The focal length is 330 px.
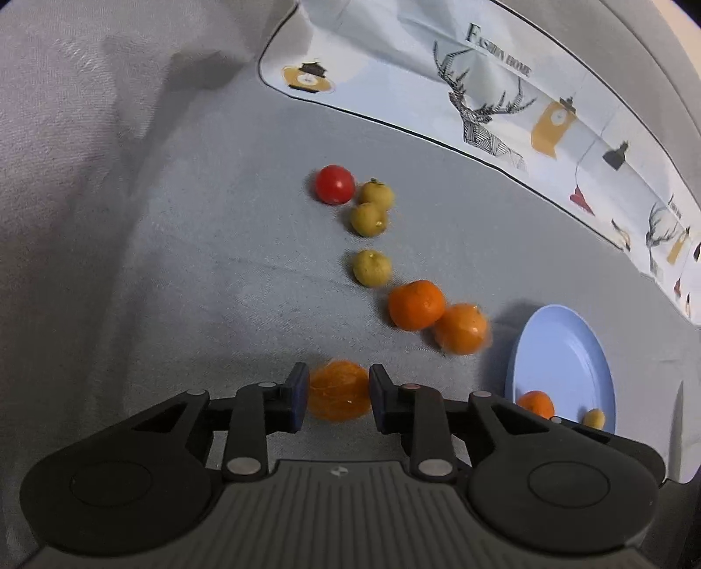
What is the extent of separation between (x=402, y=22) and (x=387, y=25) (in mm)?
20

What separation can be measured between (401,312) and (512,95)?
0.422 m

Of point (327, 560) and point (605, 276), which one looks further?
point (605, 276)

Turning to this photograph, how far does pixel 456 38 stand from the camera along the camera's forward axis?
0.318m

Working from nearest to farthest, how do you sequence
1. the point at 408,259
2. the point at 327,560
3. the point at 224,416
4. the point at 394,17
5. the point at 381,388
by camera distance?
1. the point at 327,560
2. the point at 224,416
3. the point at 381,388
4. the point at 408,259
5. the point at 394,17

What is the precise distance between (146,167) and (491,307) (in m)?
0.293

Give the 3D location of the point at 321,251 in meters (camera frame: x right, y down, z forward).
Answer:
(-0.014, -0.029, 0.234)

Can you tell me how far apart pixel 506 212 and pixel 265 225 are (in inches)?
10.85

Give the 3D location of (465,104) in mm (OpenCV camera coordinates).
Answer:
(187, -283, 405)

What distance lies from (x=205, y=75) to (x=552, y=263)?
403 millimetres

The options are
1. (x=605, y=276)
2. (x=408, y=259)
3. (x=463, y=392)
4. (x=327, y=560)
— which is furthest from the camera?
(x=605, y=276)

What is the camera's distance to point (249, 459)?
0.200 ft

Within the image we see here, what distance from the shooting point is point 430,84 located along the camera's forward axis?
38.3cm

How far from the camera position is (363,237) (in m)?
0.251

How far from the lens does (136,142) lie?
0.123 metres

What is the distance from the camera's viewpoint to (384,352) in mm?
220

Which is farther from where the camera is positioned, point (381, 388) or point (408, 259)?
point (408, 259)

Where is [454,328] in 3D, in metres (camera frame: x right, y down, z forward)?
(0.078, 0.025, 0.214)

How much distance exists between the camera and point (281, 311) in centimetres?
20.5

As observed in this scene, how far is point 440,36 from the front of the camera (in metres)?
0.320

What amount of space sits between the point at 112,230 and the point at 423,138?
12.88 inches

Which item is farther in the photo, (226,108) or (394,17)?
(394,17)

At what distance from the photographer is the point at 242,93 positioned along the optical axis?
25.5 centimetres
